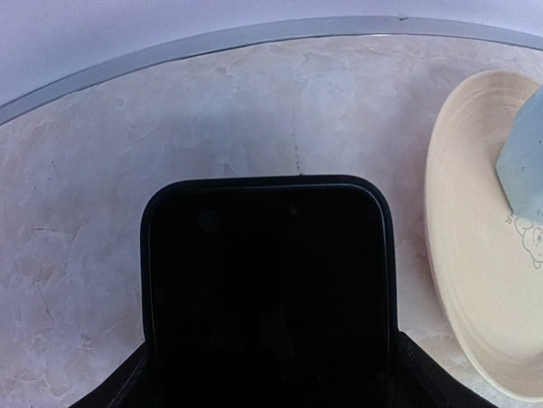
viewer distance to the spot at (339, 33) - 188 millimeters.
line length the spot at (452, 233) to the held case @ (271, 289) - 106 millimeters.
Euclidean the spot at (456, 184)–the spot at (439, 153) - 23 millimeters.
